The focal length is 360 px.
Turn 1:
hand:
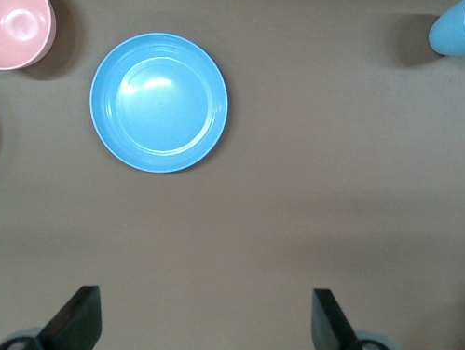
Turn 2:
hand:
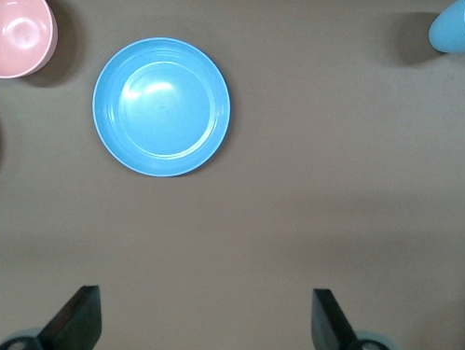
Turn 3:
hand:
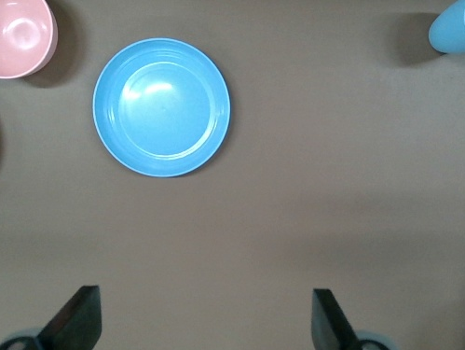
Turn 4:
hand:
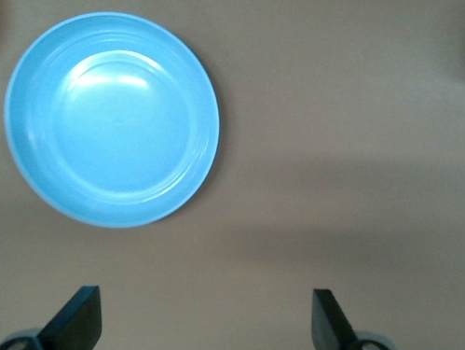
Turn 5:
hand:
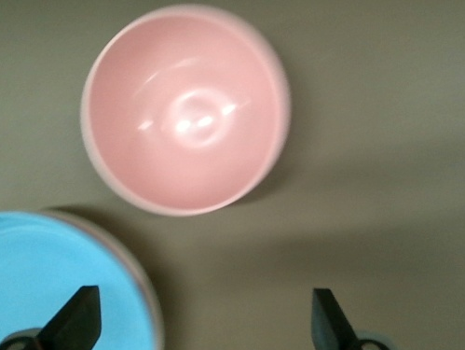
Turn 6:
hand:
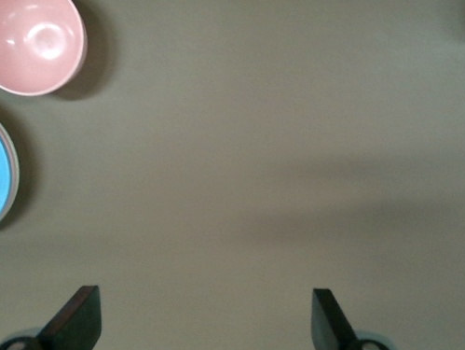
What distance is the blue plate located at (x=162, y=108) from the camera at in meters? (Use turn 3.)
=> Relative to the camera, the blue plate located at (x=162, y=108) sits at a depth of 0.539 m.
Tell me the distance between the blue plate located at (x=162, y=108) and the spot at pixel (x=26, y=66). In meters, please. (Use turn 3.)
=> A straight line from the blue plate located at (x=162, y=108) to the spot at pixel (x=26, y=66) would be 0.203 m long.
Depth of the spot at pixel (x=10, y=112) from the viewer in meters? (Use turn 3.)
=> The spot at pixel (x=10, y=112) appears at a camera distance of 0.545 m.
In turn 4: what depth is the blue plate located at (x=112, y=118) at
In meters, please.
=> Looking through the camera, the blue plate located at (x=112, y=118) is about 0.352 m away.
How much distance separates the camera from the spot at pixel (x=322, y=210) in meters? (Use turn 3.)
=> The spot at pixel (x=322, y=210) appears at a camera distance of 0.565 m.
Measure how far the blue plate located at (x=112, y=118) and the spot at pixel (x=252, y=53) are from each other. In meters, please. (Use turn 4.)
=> The blue plate located at (x=112, y=118) and the spot at pixel (x=252, y=53) sit about 0.150 m from each other.
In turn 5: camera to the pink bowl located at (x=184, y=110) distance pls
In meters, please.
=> The camera is separated from the pink bowl located at (x=184, y=110) by 0.282 m.
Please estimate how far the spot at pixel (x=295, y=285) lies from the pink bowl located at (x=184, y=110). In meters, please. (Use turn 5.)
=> The segment joining the spot at pixel (x=295, y=285) and the pink bowl located at (x=184, y=110) has a length of 0.168 m.
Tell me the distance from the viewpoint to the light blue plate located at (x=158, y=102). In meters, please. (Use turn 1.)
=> The z-distance from the camera to the light blue plate located at (x=158, y=102) is 0.536 m.
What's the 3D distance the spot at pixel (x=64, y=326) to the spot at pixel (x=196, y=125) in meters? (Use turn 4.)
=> A straight line from the spot at pixel (x=64, y=326) to the spot at pixel (x=196, y=125) would be 0.253 m long.
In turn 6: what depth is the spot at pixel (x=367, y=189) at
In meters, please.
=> In camera coordinates, the spot at pixel (x=367, y=189) has a depth of 0.495 m.
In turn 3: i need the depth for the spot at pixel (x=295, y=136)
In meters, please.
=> Seen from the camera, the spot at pixel (x=295, y=136) lies at a depth of 0.549 m.
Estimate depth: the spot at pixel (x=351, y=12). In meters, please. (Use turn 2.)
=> The photo places the spot at pixel (x=351, y=12) at a depth of 0.522 m.
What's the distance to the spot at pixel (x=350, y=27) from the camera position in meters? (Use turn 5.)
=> The distance from the camera to the spot at pixel (x=350, y=27) is 0.278 m.
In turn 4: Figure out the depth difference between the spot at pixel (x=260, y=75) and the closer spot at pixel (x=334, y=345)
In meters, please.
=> Subtracting the depth of the spot at pixel (x=334, y=345) from that of the spot at pixel (x=260, y=75) gives 0.231 m.
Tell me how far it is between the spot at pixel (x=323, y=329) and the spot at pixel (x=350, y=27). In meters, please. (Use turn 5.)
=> Measured in 3D, the distance from the spot at pixel (x=323, y=329) to the spot at pixel (x=350, y=27) is 0.234 m.
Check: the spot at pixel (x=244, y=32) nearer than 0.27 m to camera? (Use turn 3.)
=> no
